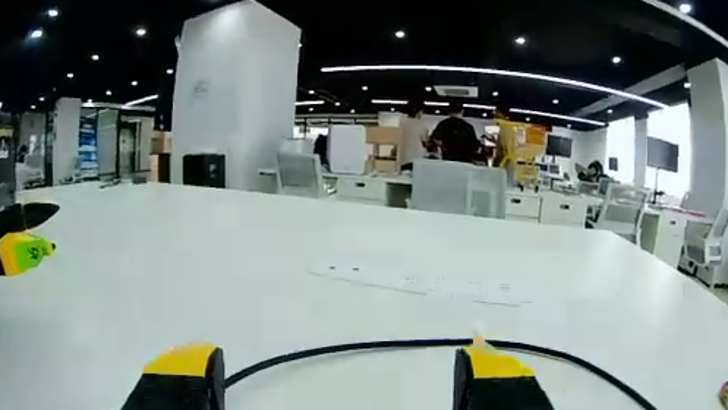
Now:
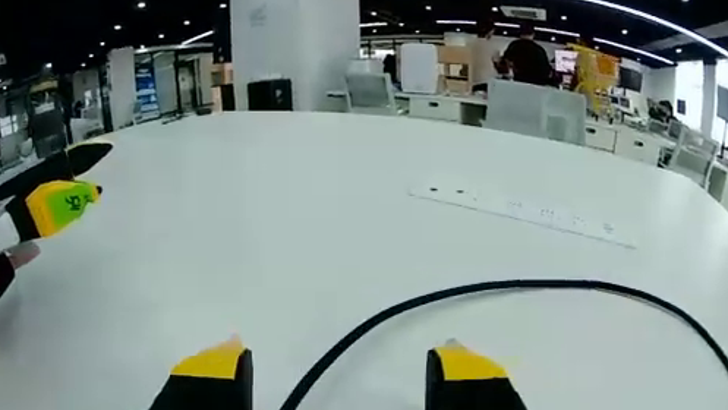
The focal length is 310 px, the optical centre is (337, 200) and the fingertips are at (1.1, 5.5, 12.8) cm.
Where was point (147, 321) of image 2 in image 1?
[89, 357]
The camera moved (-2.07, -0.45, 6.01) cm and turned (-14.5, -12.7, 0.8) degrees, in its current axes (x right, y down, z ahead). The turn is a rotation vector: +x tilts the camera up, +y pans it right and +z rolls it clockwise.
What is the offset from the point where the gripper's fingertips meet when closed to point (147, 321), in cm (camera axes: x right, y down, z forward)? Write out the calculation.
In image 1: (89, 357)
Lens distortion: too large to triangulate
Depth by eye ~ 17.4 cm
Right of the camera ~ -13.2 cm
Down from the camera ~ 8.4 cm
From the fingertips = (right, down, depth) - fingertips = (-13.2, 8.4, 17.4) - (1.1, 5.5, 12.8) = (-14.3, 2.9, 4.6) cm
Would closing now pinch that exact spot? no
